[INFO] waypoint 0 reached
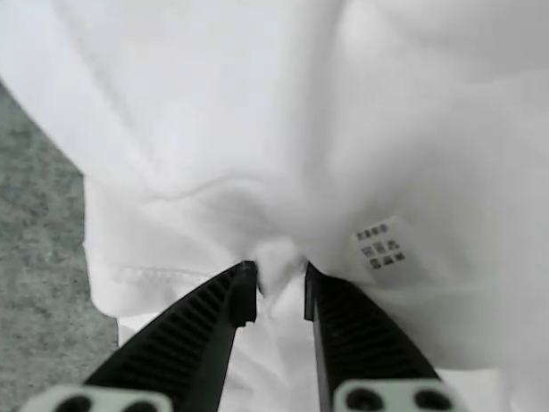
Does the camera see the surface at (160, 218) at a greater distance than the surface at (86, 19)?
yes
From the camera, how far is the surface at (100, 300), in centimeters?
13.1 cm
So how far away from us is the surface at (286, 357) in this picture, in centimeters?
13.6 cm
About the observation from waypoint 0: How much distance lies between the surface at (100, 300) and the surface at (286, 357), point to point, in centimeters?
6.3 cm
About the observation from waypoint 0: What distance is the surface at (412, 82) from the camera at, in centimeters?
10.1 cm
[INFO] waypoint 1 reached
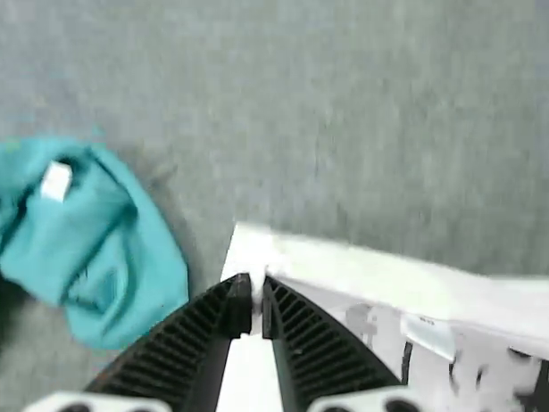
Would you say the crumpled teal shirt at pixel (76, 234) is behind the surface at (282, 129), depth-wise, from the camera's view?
no
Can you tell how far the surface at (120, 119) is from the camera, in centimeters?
24.2 cm
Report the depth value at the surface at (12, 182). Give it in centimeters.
20.0 cm
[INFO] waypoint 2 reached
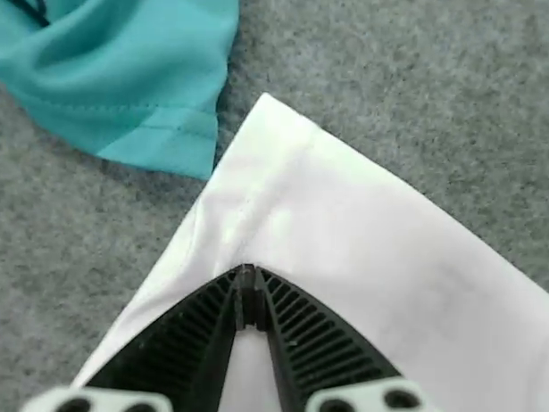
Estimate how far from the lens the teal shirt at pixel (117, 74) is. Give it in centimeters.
9.8 cm
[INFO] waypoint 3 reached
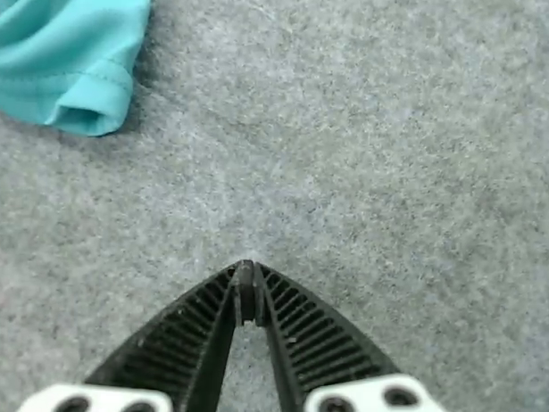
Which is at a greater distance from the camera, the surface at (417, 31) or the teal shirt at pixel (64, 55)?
the surface at (417, 31)
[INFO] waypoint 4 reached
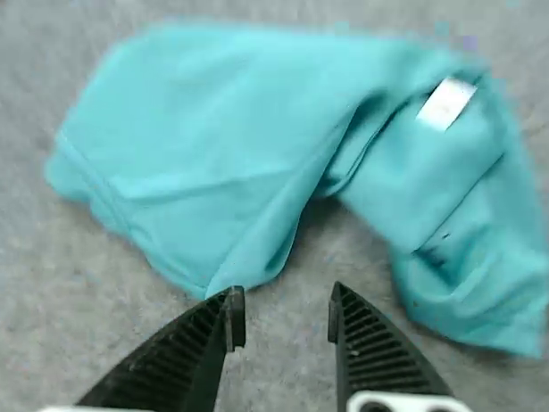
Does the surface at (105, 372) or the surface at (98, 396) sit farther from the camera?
the surface at (105, 372)
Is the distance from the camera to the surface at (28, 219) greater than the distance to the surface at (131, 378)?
yes
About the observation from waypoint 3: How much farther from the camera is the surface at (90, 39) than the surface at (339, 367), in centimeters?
4.2 cm
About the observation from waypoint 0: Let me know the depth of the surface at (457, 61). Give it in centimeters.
9.9 cm
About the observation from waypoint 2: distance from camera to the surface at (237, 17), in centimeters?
10.9 cm
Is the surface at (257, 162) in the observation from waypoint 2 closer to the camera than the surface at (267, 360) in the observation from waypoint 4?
yes
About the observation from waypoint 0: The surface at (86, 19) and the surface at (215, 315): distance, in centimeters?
7.8 cm
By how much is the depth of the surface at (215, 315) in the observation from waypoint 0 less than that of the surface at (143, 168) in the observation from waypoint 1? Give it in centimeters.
13.6 cm
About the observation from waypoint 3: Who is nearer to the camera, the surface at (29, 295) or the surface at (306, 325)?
the surface at (306, 325)
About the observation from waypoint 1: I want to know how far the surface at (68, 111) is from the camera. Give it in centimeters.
24.4 cm
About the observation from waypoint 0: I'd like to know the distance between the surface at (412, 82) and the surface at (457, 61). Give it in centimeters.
1.1 cm
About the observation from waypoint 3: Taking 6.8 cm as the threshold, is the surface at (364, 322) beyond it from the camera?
yes
